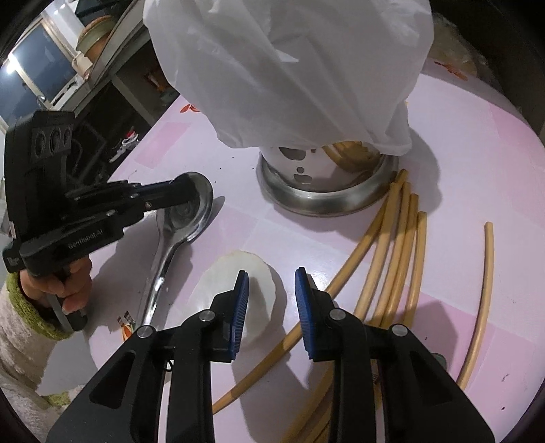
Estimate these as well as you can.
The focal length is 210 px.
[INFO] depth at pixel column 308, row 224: 144 millimetres
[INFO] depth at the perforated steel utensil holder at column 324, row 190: 135 millimetres
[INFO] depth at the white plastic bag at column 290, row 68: 50 millimetres
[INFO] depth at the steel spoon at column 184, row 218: 167 millimetres
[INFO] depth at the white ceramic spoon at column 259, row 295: 121 millimetres
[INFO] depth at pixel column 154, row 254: 183 millimetres
